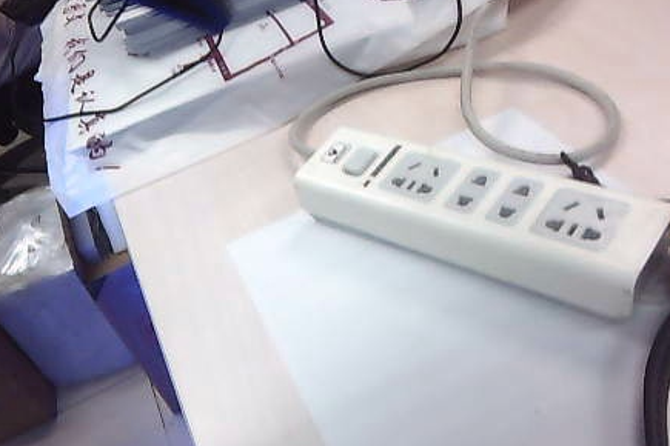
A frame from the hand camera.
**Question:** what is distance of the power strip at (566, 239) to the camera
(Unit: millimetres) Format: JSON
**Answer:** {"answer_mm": 330}

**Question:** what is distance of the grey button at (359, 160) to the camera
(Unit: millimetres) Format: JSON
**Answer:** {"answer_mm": 417}

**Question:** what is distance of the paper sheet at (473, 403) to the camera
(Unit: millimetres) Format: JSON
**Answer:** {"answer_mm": 323}

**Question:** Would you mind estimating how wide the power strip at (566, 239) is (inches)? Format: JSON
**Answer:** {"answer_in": 2.4}

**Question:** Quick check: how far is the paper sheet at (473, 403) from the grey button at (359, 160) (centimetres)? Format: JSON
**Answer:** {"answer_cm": 15.8}

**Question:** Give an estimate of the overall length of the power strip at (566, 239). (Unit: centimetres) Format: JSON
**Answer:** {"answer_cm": 19.3}

